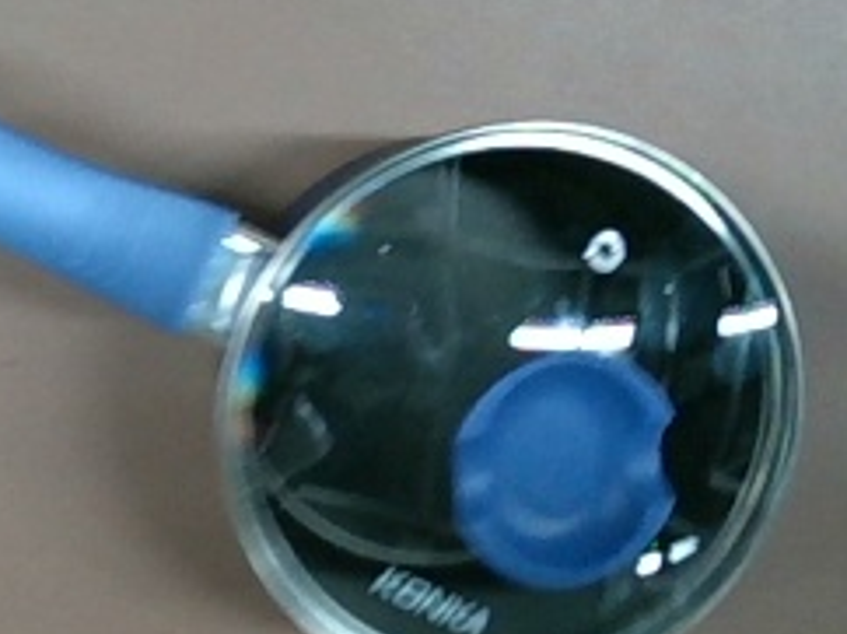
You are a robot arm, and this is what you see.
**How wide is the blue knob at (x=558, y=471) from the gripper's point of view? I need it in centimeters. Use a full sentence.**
The span of the blue knob at (x=558, y=471) from edge to edge is 5.5 centimeters.

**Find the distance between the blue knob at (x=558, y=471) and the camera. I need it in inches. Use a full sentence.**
The blue knob at (x=558, y=471) is at a depth of 13.6 inches.

